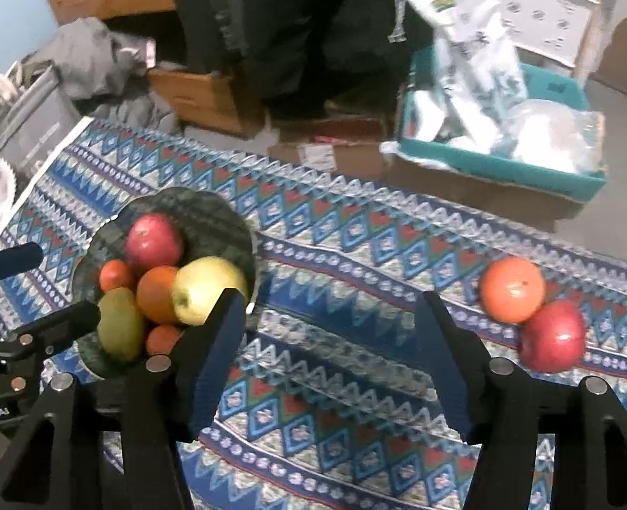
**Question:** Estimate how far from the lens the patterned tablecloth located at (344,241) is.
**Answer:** 353 mm

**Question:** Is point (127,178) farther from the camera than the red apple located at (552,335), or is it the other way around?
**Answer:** Point (127,178)

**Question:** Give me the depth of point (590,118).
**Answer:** 340 mm

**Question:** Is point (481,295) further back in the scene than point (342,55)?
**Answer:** No

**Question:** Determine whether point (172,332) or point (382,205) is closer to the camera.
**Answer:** Point (172,332)

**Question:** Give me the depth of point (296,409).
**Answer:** 286 mm

